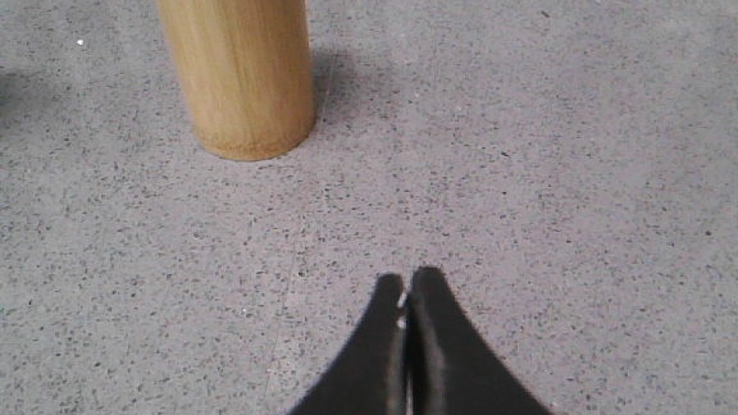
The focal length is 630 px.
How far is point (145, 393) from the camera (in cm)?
29.0
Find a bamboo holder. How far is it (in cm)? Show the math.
Location: (260, 26)
Endpoints: (167, 39), (304, 24)
Size in the image = sqrt((304 - 167)^2 + (39 - 24)^2) = 138 px
Real size ≈ 7.4 cm
Distance = focal length * real size / size in the image = 630 * 7.4 / 138 = 33.8 cm
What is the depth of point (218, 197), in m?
0.372
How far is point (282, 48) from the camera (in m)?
0.353
